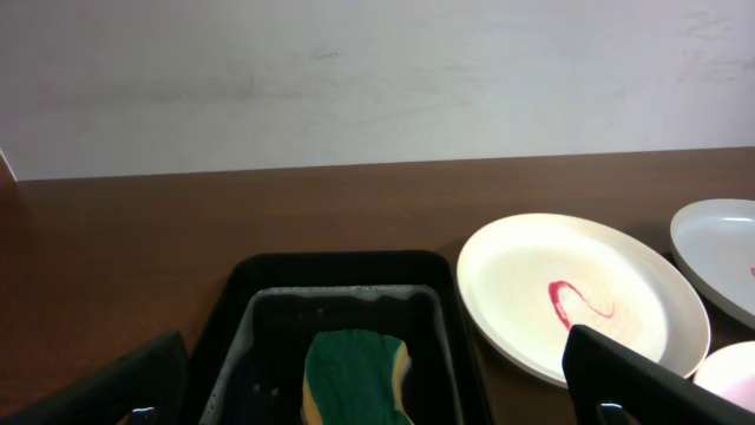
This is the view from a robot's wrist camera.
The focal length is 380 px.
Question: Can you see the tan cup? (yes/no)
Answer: No.

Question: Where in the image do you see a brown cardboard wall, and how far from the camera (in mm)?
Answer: I can't tell, because I don't see any brown cardboard wall.

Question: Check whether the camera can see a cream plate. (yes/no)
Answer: Yes.

